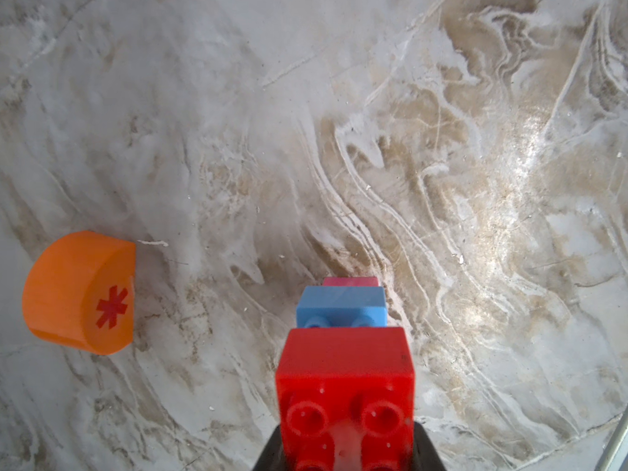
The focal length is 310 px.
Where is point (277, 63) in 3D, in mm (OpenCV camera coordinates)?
(-17, -80, 168)

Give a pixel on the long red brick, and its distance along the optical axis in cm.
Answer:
(344, 372), 6.7 cm

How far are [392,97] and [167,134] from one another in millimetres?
121

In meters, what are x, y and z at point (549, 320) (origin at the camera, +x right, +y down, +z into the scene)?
(0.140, 0.048, 0.168)

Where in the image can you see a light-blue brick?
(340, 306)

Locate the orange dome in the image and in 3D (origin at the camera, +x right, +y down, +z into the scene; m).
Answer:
[77, 292], at (-0.118, 0.028, 0.173)

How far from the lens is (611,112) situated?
5.69 inches

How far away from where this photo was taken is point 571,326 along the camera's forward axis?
0.545ft

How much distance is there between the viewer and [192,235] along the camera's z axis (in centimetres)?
19.4

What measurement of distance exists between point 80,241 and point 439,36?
0.702ft

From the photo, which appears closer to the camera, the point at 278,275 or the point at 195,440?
the point at 278,275

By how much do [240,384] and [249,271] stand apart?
2.97 inches

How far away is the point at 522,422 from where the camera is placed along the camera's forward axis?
0.182 meters

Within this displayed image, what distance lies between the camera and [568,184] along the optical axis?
0.153 meters

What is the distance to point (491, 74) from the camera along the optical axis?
5.95 inches

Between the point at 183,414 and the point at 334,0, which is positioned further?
the point at 183,414

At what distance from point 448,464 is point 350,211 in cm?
17.7

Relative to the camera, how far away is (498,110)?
15.3 cm

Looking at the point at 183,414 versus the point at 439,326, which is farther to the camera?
the point at 183,414

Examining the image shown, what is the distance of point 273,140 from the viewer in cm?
17.6
